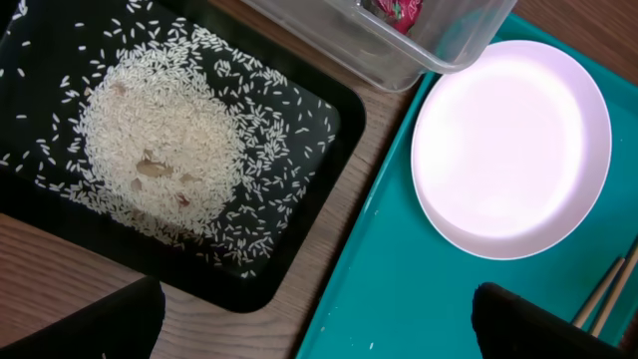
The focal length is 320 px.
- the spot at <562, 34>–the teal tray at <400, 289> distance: 28 cm
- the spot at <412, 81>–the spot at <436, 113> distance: 3 cm
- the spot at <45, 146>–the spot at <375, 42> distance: 27 cm
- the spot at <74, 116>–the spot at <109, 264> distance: 12 cm
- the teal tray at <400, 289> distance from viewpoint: 30 cm
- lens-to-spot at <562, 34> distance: 29 cm
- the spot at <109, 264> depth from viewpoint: 26 cm
